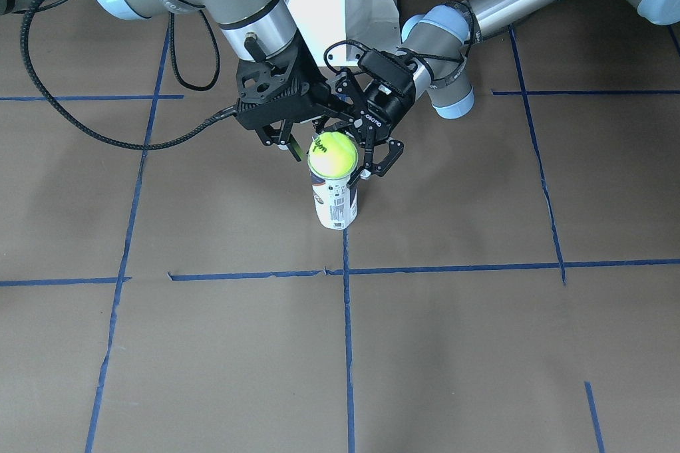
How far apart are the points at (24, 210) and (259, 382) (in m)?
0.55
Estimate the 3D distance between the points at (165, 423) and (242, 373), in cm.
13.4
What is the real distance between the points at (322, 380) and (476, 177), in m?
0.49
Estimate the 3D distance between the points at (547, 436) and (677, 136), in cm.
69.9
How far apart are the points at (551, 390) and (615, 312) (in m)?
0.19
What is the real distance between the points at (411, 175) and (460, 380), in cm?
39.4
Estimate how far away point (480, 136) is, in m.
0.97
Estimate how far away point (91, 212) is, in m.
0.86
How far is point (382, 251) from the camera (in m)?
0.85
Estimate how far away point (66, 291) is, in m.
0.80
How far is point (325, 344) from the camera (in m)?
0.78
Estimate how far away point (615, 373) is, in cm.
78.1
